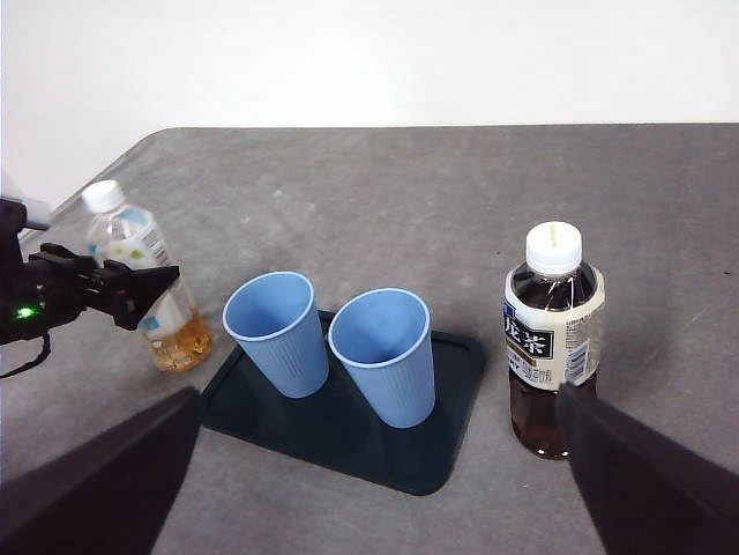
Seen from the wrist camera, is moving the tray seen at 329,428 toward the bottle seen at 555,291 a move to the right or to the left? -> right
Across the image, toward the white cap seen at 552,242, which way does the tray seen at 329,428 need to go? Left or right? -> right
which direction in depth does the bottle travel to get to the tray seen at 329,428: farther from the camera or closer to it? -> farther
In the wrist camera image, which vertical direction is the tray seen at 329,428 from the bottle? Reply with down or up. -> down
